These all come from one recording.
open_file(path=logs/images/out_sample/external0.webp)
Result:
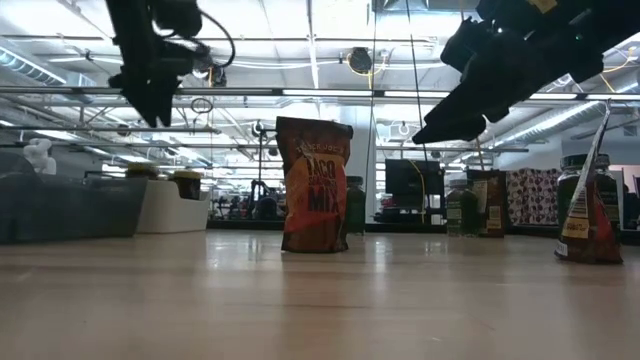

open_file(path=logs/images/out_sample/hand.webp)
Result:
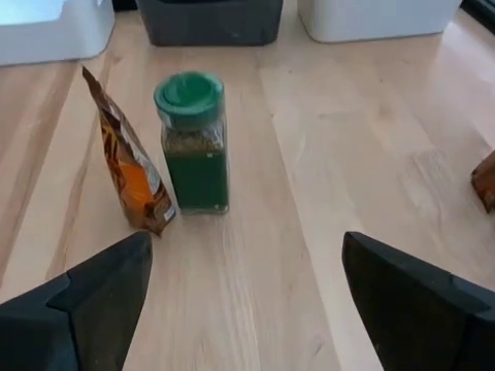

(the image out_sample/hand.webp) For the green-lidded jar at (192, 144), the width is 4.2 centimetres.
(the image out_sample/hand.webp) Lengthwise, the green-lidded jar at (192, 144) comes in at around 10.9 centimetres.
